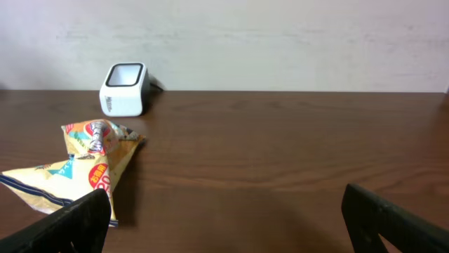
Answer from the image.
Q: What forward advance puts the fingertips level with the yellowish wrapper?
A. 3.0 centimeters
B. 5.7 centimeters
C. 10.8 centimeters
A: C.
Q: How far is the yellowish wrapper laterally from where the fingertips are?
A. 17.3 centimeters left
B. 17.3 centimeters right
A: A.
